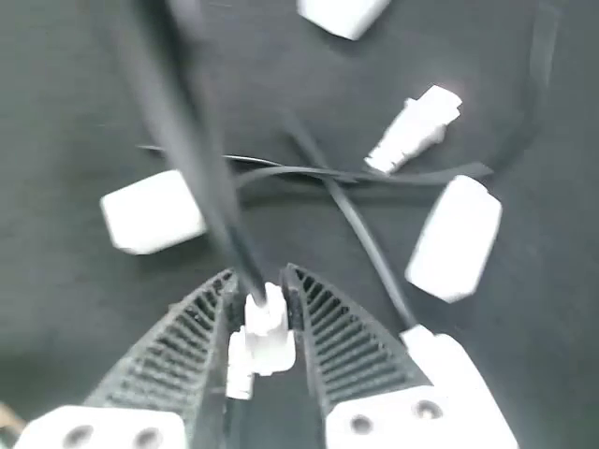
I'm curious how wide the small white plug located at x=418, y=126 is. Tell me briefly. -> Looks like 0.024 m.
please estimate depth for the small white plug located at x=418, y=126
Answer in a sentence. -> That's 0.224 m.
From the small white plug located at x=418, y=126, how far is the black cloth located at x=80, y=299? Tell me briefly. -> approx 0.196 m
